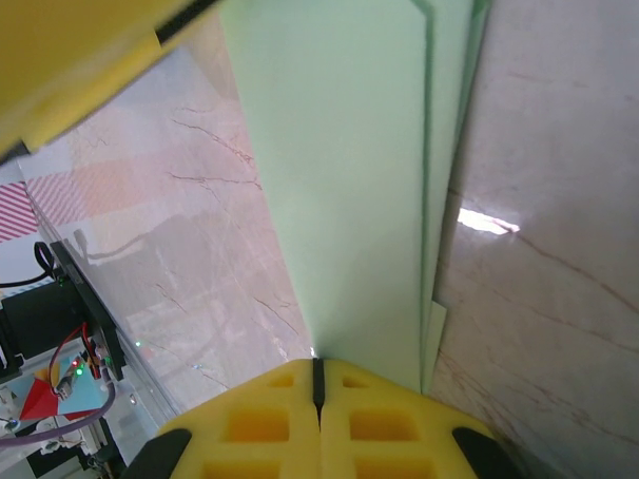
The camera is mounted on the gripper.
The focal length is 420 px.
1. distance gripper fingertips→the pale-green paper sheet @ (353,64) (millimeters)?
67
